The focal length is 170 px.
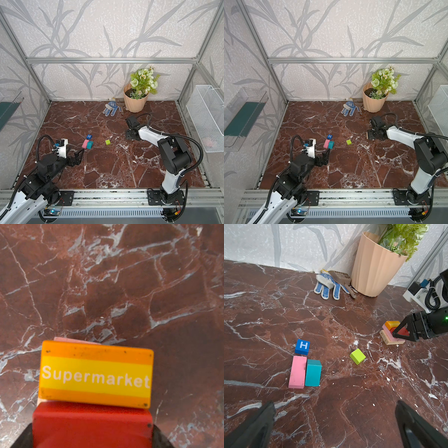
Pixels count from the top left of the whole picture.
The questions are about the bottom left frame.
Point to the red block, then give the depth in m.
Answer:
(92, 443), 0.083 m

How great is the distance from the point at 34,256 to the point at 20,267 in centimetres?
1.3

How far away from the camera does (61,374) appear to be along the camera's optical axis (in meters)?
0.084

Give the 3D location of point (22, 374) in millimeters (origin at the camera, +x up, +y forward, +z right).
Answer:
(-28, 124, -71)

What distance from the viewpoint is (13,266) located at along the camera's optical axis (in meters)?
0.125

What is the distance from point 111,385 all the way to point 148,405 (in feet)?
0.070

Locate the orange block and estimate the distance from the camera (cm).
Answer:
(96, 373), 8.7 cm

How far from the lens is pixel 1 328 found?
123mm

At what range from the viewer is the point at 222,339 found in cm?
13.9

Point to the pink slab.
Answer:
(74, 340)

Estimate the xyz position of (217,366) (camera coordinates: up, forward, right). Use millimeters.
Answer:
(-22, 138, 77)

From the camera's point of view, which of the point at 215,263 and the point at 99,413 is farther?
the point at 215,263

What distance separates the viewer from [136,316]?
0.133 metres

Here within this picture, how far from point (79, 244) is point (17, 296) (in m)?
0.062

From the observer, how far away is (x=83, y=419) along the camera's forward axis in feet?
0.271

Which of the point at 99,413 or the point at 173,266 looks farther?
the point at 173,266

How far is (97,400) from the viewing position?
0.086 meters

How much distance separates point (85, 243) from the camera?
0.427ft

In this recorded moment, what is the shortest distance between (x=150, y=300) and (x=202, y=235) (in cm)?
6.1
